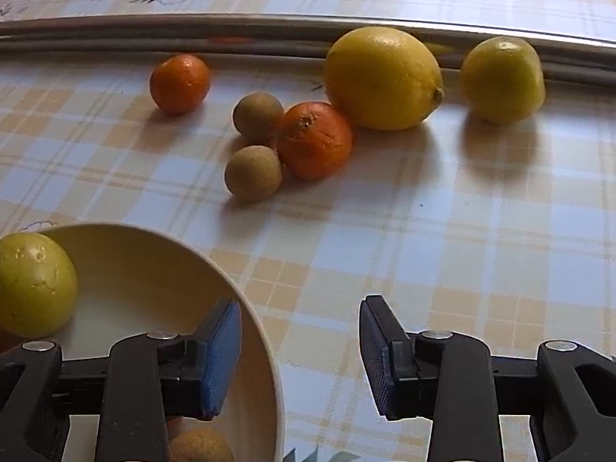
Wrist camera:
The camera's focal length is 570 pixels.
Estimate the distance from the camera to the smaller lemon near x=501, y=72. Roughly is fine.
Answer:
27 cm
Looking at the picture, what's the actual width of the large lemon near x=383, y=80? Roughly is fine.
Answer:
6 cm
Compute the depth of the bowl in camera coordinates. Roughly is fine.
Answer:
24 cm
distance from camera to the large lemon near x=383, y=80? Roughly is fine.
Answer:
27 cm
